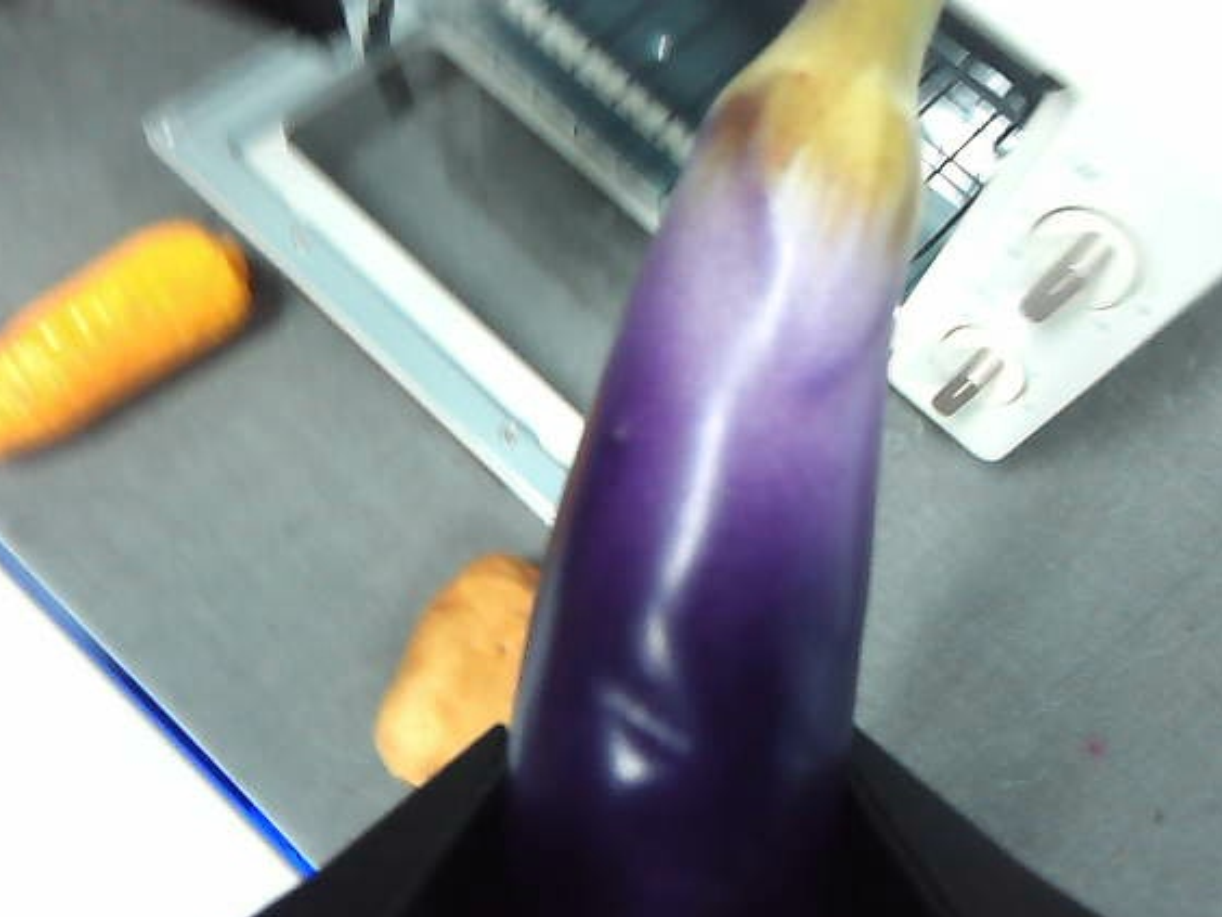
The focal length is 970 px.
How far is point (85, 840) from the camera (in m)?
0.36
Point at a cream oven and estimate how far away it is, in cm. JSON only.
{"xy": [1164, 131], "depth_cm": 26.6}
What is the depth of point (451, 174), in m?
0.47
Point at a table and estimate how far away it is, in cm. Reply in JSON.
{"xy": [1121, 653], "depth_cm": 43.9}
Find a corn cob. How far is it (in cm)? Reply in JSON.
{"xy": [102, 334], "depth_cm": 38.1}
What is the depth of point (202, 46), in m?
0.47
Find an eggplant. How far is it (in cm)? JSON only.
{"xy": [731, 499], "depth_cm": 9.1}
